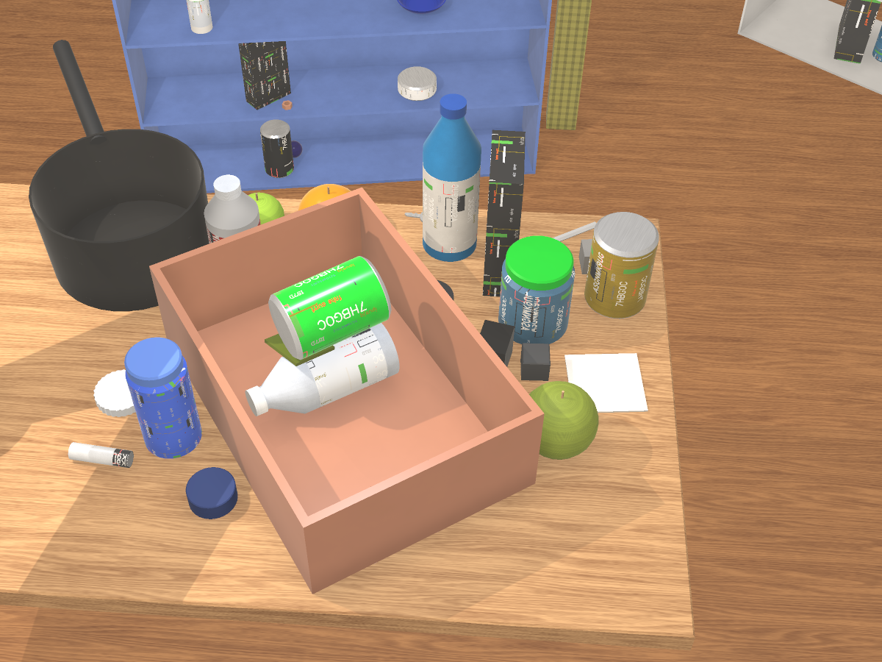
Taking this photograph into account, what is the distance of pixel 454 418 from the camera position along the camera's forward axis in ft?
4.217

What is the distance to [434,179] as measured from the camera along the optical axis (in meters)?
1.359

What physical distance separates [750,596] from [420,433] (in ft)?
3.193

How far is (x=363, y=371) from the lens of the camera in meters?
1.267

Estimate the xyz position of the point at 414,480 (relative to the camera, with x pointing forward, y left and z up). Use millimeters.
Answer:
(1101, 24, -140)

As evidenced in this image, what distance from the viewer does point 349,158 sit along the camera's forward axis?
2733mm

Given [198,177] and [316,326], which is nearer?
[316,326]

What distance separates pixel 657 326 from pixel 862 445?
1.014 metres

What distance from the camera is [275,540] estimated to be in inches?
46.59

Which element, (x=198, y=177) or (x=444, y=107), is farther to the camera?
(x=198, y=177)

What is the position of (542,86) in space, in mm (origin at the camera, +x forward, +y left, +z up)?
(2532, -220, 527)

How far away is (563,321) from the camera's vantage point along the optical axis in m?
1.342

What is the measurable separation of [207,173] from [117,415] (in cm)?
149.0

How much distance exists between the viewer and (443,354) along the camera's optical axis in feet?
4.279

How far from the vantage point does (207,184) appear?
2665 millimetres

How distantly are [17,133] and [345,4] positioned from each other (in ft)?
2.940

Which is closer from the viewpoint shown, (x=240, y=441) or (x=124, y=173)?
(x=240, y=441)
